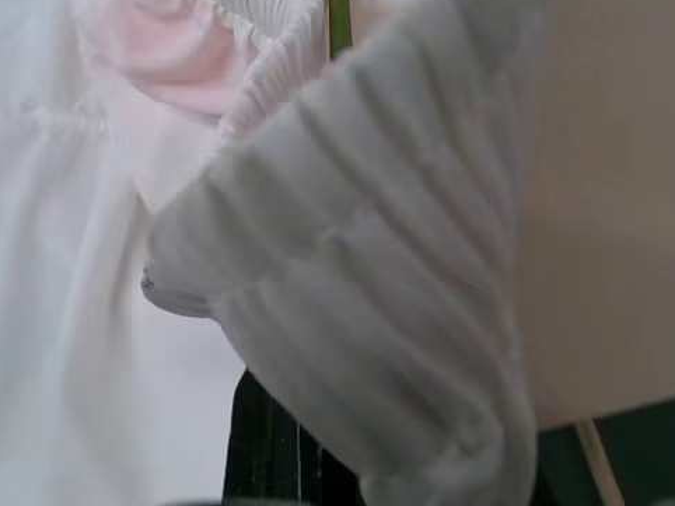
For this image, determine the depth of point (x=269, y=425). Answer: About 7.7 cm
So which is further, point (x=520, y=384) or point (x=447, y=69)? Answer: Point (x=447, y=69)
distance camera point (x=321, y=161) Answer: About 11.5 cm
Identify whichever of point (x=492, y=445) and point (x=249, y=187) lies farther from the camera. Answer: Point (x=249, y=187)
Give the 3D distance separating point (x=249, y=187) and point (x=447, y=69). Answer: About 5.7 cm
How far away does point (x=444, y=384) sit from the point where this was shot? Answer: About 10.0 cm
